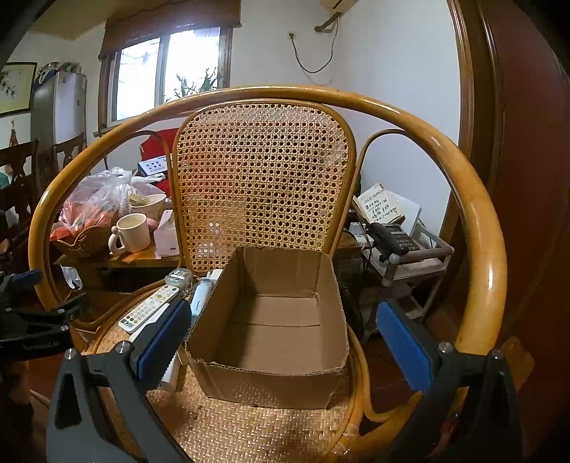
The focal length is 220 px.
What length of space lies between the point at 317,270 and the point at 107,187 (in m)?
0.666

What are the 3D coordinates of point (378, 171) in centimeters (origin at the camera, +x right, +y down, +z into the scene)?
(56.1, -39.1, 118.0)

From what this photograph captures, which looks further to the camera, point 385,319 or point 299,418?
point 299,418

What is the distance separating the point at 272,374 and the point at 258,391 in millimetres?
46

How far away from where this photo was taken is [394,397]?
21.38 inches

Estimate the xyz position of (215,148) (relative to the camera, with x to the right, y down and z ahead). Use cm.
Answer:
(-13.8, -18.1, 40.3)

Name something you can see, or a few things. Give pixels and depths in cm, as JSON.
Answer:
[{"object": "telephone stand", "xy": [424, 255], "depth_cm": 60.5}, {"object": "empty cardboard box", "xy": [274, 321], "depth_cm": 35.3}]

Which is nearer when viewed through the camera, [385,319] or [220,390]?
[385,319]

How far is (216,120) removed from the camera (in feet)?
1.295

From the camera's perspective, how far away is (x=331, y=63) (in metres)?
1.569

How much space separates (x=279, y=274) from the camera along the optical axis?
15.57 inches

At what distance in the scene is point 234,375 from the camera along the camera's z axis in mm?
168

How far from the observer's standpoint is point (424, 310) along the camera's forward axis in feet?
2.579

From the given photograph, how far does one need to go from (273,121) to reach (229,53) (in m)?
1.920

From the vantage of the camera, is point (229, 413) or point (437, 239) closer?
point (229, 413)

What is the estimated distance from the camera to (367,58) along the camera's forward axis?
1060 millimetres

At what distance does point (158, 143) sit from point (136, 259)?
62.51 inches

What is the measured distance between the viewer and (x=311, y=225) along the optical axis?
409 millimetres
